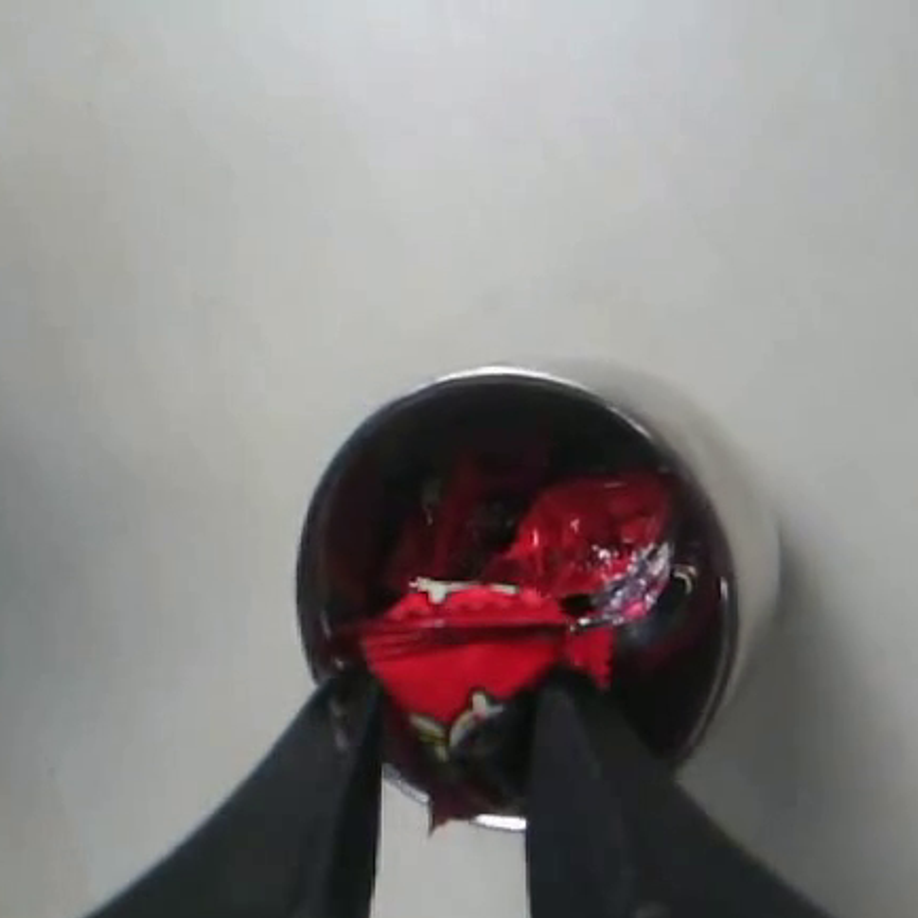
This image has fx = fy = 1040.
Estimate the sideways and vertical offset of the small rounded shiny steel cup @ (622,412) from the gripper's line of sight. 2.2 cm right and 2.8 cm up, roughly.
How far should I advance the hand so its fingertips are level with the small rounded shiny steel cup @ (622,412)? Estimated 3.5 cm.
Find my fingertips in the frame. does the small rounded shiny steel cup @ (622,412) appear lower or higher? In the frame, the small rounded shiny steel cup @ (622,412) appears higher than the fingertips.
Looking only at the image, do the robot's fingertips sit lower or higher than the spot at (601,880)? In the image, the robot's fingertips appear higher than the spot at (601,880).
